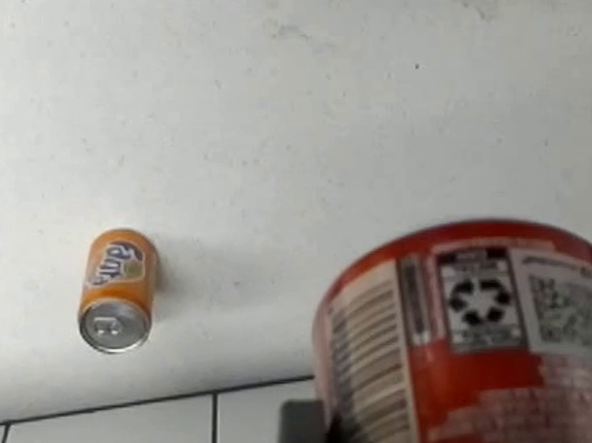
(1) What's the range from the camera to the can near (x=124, y=257) in centimeters?
Solution: Looks like 81.3 cm.
(2) Would the can near (x=124, y=257) make it through a 3 cm-wide passage? Return a boolean.
Solution: False
